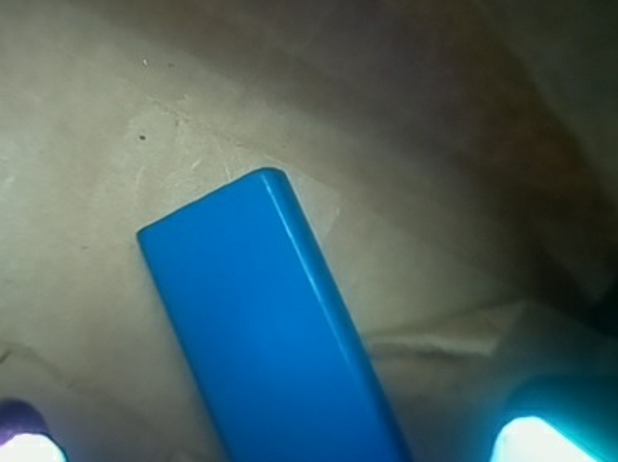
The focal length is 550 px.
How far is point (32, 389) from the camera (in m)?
0.109
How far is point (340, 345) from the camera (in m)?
0.097
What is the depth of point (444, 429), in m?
0.111
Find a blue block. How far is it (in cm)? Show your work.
Position in the image: (275, 353)
Edge pixels: (199, 388), (351, 323)
Size in the image = sqrt((351 - 199)**2 + (388 - 323)**2) = 165 px
Real size ~ 3.0 cm
Depth = focal length * real size / size in the image = 550 * 3.0 / 165 = 10.0 cm
